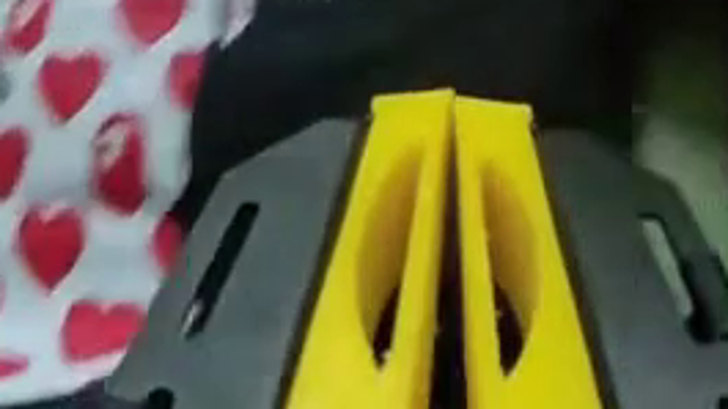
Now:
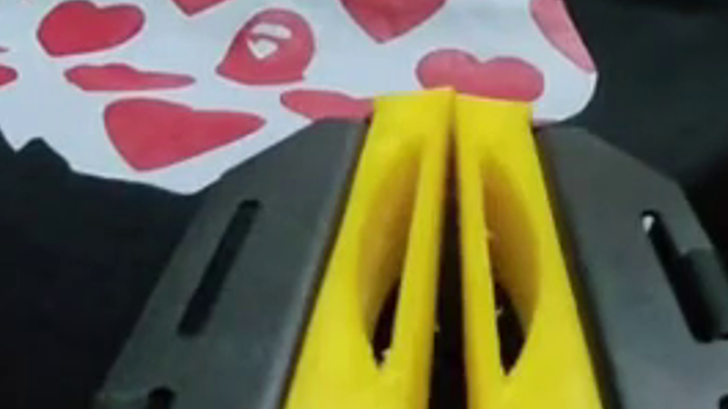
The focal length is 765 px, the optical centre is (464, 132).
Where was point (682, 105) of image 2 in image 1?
hidden
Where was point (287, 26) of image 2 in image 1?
out of view
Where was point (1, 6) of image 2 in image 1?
out of view
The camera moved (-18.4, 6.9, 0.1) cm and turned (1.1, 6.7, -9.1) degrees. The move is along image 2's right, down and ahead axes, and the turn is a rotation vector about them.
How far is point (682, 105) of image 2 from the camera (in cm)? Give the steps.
Same point in image 1: hidden, so can't triangulate
Estimated depth ≈ 25.2 cm
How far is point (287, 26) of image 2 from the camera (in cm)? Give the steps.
Same point in image 1: out of view, so can't triangulate
Estimated depth ≈ 26.0 cm
